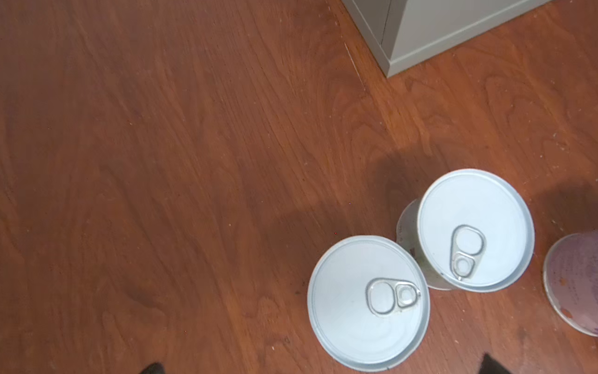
hey which is further back, the spot at pixel (186, 19) or the spot at pixel (296, 325)
Answer:
The spot at pixel (186, 19)
hey which is further back, the spot at pixel (211, 154) or the spot at pixel (387, 301)
Answer:
The spot at pixel (211, 154)
hey which is further back, the spot at pixel (28, 373) or the spot at pixel (5, 10)
Answer:
The spot at pixel (5, 10)
Along the viewing direction, how far away is the spot at pixel (591, 123)? Use inches.
Answer:
10.6 inches
